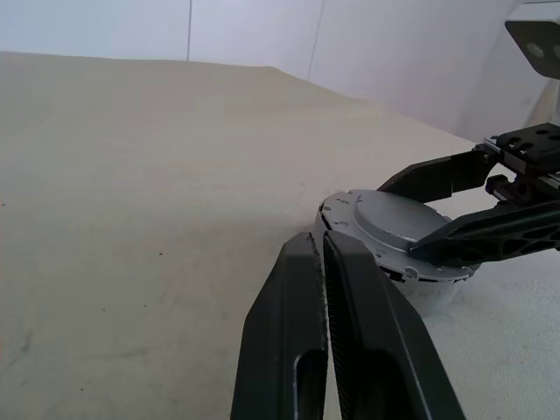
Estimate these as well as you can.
What distance is the spot at pixel (543, 367) from the camera at? Report lengths in centimetres. Digits only.
17.9
I need the actual distance from the spot at pixel (543, 367) to the spot at pixel (487, 346), not the on-screen one. Report lengths in centimetres. Digits only.
2.9
camera to the spot at pixel (487, 346) distance pls
Report lengths in centimetres. Digits only.
18.3
Please determine how far apart the spot at pixel (421, 263) and the spot at pixel (327, 188) are. Report lengths in centimetres. Digits only.
15.4
Report the depth value at the spot at pixel (487, 371). Report lengths in centimetres. Digits only.
16.9
Compare the depth of the spot at pixel (256, 194) and the spot at pixel (421, 263). Which is farther?
spot at pixel (256, 194)
